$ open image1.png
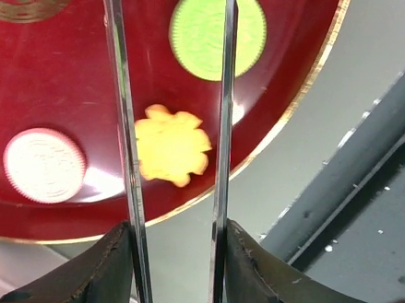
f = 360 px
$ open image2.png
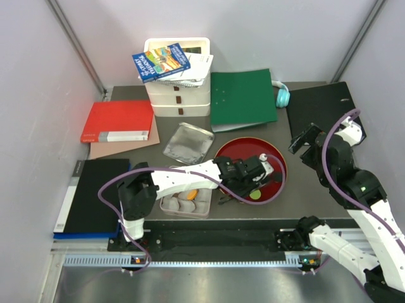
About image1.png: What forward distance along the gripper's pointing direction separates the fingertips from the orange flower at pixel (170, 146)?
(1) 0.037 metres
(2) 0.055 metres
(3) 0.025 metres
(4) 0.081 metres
2
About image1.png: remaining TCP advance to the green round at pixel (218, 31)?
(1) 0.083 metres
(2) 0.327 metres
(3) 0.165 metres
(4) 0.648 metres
1
